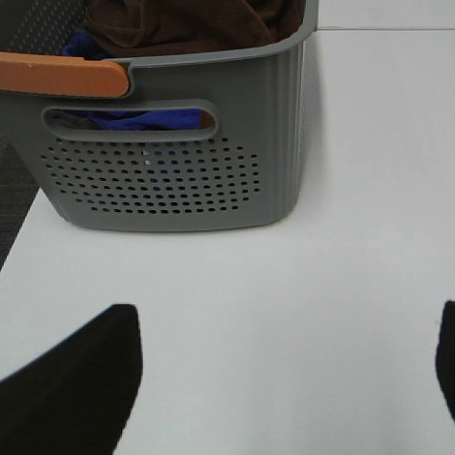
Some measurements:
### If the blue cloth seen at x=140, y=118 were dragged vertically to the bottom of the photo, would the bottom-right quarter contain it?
no

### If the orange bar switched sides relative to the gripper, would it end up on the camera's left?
no

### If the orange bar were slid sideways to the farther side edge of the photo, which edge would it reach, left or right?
right

